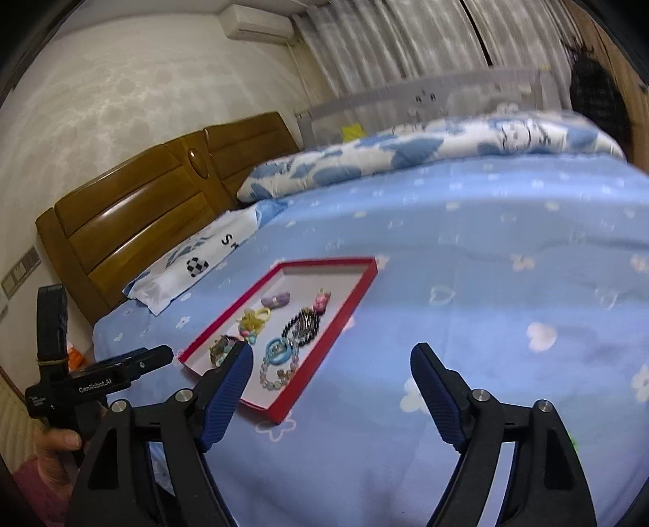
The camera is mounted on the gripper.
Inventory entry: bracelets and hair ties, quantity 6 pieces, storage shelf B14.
- quick q: pixel (331, 128) farther from cam than pixel (195, 348)? True or false?
- True.
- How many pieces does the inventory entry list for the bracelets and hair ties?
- 6 pieces
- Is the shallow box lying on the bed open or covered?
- It is open, with the small items inside it showing.
- Pixel (390, 459) is how far from the camera? No need to be exact.
- About 15 cm.
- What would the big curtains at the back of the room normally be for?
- They are normally used to block light and give privacy.
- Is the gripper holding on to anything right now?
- Nothing, its jaws are empty.
- the red-rimmed tray located at (344, 308) or the wooden headboard located at (142, 218) nearer to camera
- The red-rimmed tray.
